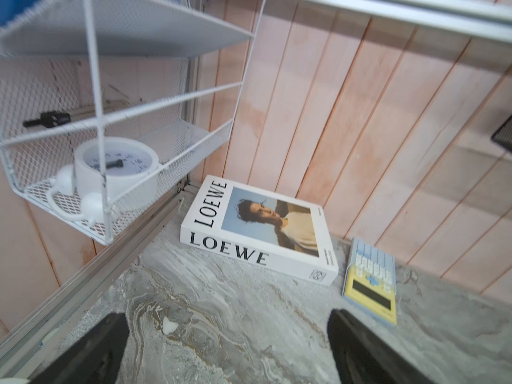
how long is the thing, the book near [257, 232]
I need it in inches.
Maybe 10.2 inches.
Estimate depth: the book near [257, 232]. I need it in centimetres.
Its depth is about 36.7 centimetres.
